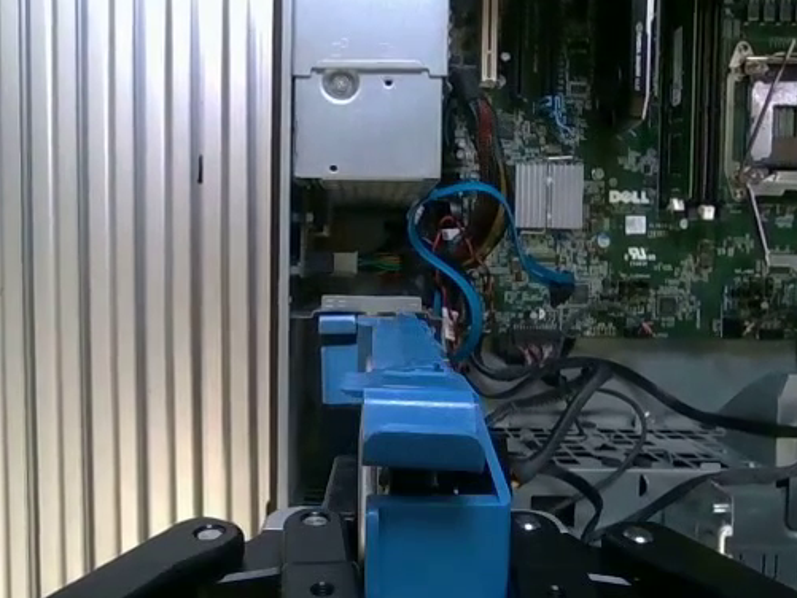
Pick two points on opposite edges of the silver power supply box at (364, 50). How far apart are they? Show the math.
Actual span ≈ 6.4 cm
Edges: (292, 50), (447, 51)
Span in the image = √((447 − 292)² + (51 − 50)²) = 155 px
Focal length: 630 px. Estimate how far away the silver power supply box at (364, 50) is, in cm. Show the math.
Distance = focal length × actual span / span in the image = 630 × 6.4 / 155 = 26.0 cm
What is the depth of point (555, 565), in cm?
10.3
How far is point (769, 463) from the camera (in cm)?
34.1
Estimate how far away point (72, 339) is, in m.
0.43
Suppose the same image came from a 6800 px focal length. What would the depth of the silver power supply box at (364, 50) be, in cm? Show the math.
Distance = focal length × actual span / span in the image = 6800 × 6.4 / 155 = 280.8 cm
